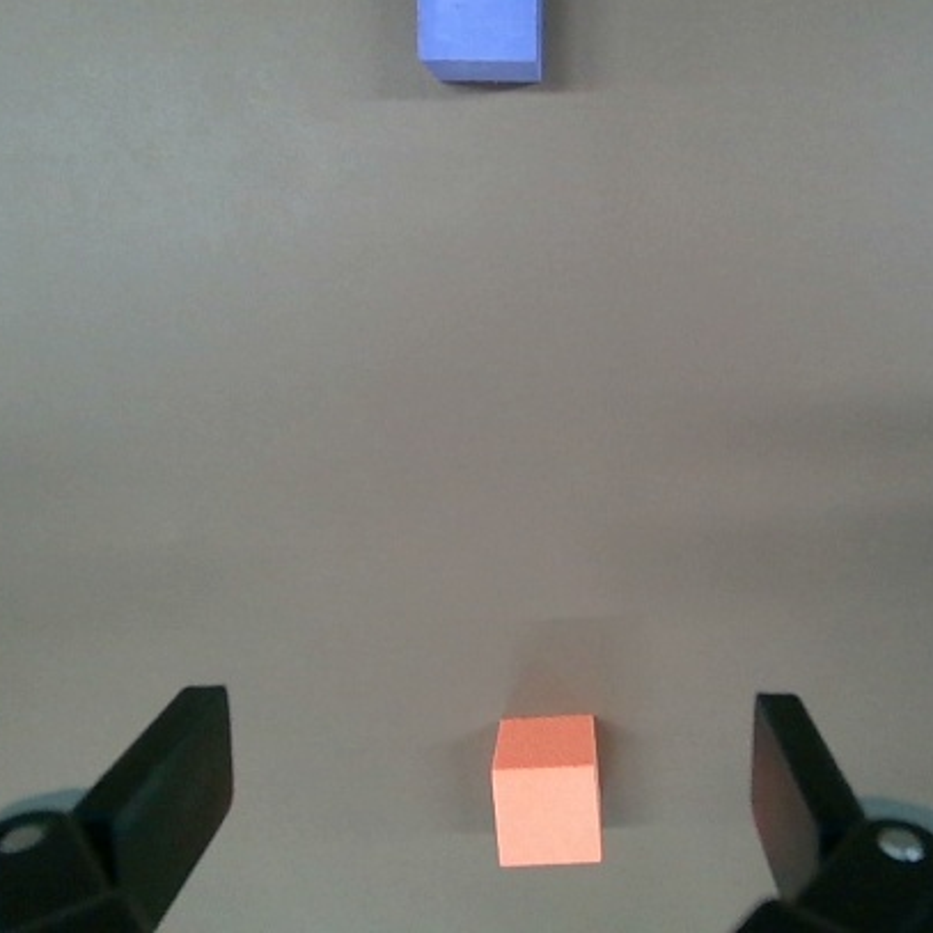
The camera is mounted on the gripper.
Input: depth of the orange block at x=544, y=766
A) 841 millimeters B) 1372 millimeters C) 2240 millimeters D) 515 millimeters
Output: D
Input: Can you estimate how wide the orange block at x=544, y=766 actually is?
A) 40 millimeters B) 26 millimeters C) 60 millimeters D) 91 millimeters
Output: C
